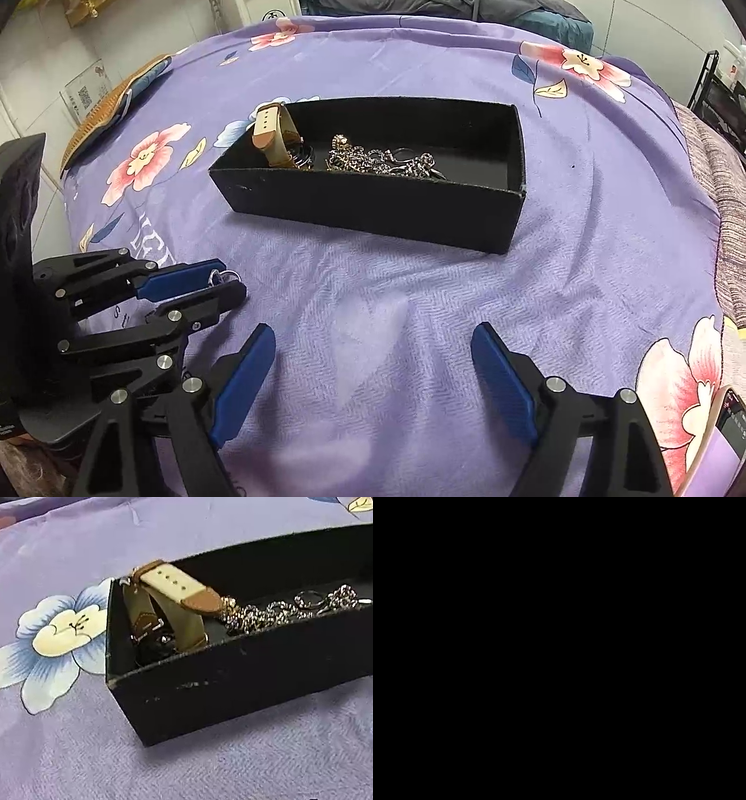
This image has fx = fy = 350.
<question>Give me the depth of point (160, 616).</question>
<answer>It's about 22.1 centimetres away.</answer>
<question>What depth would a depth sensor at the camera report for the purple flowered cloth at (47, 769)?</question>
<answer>The depth is 15.6 centimetres.</answer>
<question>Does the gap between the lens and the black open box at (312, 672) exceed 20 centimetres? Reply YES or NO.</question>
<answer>NO</answer>
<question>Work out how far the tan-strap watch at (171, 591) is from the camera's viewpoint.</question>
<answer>Roughly 15.0 centimetres.</answer>
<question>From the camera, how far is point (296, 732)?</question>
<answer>Roughly 14.4 centimetres.</answer>
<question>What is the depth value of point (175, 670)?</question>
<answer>Point (175, 670) sits about 13.5 centimetres away.</answer>
